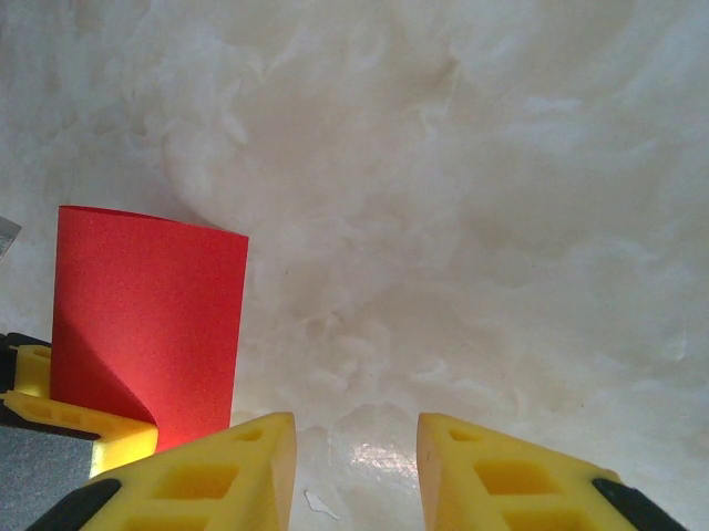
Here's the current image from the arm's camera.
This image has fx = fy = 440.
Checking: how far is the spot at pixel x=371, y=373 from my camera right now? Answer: 14.6 centimetres
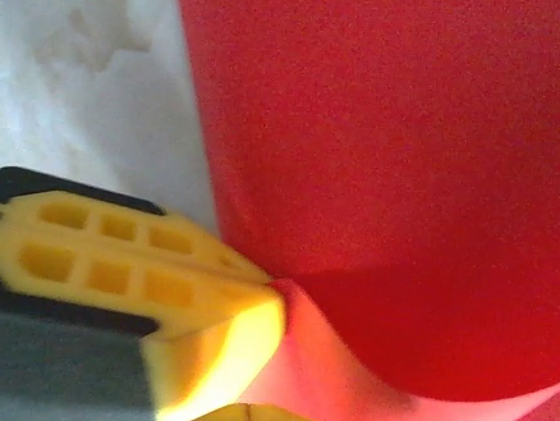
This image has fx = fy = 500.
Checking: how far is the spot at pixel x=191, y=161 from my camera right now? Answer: 13.1 centimetres
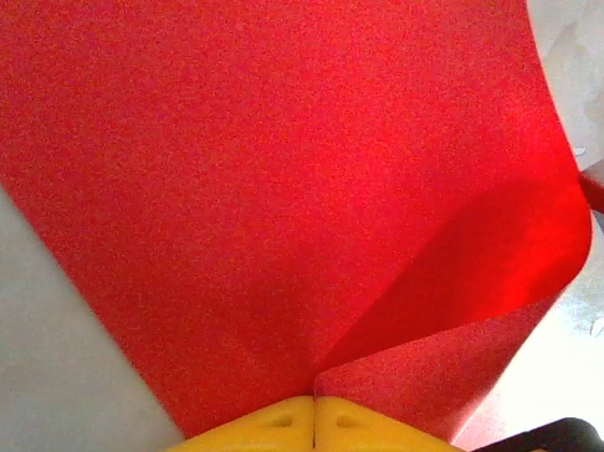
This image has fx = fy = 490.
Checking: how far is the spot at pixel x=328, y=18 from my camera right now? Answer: 7.5 centimetres
